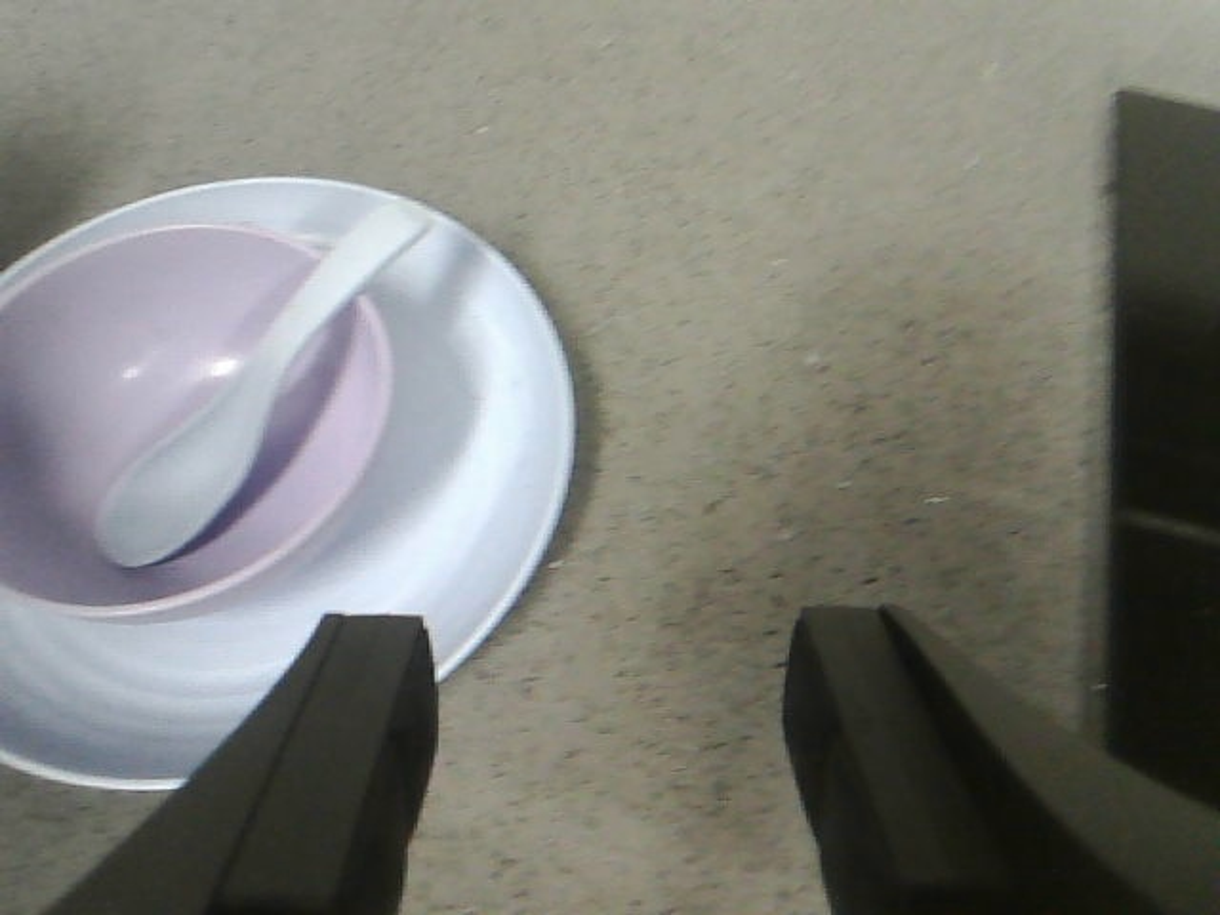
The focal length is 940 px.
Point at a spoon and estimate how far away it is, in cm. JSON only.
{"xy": [176, 487], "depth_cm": 31.5}
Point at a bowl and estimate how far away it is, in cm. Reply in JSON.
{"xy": [128, 328], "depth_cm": 33.1}
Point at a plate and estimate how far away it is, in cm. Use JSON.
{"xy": [443, 532], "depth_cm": 32.6}
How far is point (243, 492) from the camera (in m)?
0.321
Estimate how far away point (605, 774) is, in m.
0.295
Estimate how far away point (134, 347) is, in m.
0.335
